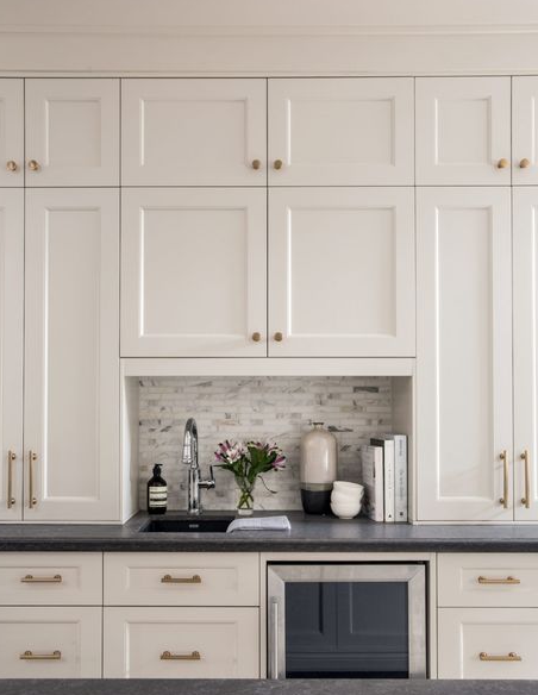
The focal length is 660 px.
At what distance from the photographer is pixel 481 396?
240cm

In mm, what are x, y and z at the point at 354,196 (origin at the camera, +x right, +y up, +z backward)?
(312, 552, -2430)

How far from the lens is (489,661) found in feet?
7.08

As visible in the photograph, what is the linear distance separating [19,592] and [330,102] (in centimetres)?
203

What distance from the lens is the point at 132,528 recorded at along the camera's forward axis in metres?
2.34

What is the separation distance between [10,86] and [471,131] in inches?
67.2

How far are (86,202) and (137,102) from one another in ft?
1.36

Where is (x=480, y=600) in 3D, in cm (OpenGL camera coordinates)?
(70, -83, -217)

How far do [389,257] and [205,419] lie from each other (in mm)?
1010

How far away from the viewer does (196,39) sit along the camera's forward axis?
7.91ft

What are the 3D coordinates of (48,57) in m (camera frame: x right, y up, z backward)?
(-0.81, 1.06, -2.42)

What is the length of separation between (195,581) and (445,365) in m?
1.15

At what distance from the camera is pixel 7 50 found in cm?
242

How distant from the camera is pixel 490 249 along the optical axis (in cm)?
242

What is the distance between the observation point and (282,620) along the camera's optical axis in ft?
7.01

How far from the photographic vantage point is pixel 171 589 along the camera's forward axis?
2178 millimetres

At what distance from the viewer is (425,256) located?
2.42 metres

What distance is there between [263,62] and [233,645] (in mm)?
2039
